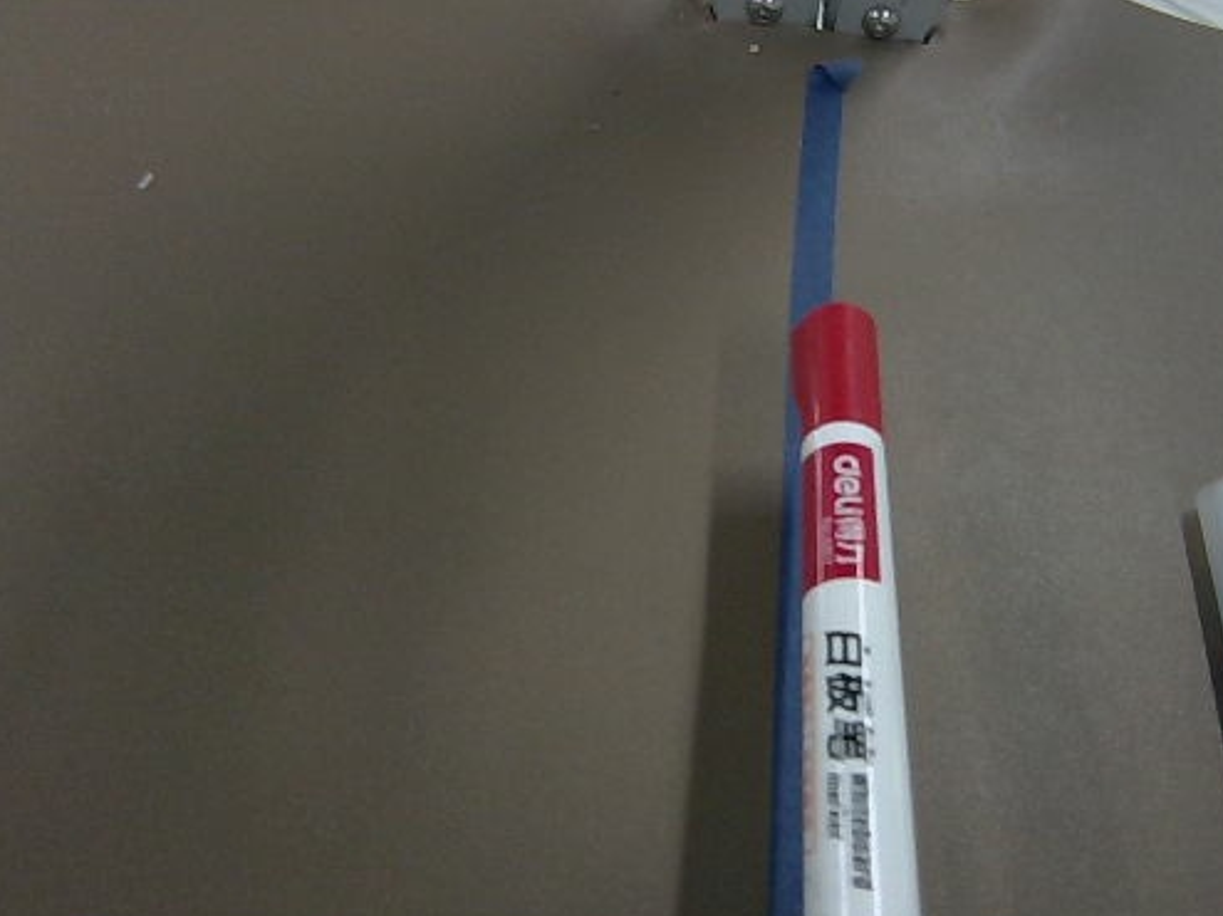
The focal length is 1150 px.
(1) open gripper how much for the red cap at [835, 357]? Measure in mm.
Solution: 16 millimetres.
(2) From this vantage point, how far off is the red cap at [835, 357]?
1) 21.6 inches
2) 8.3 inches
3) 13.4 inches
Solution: 2
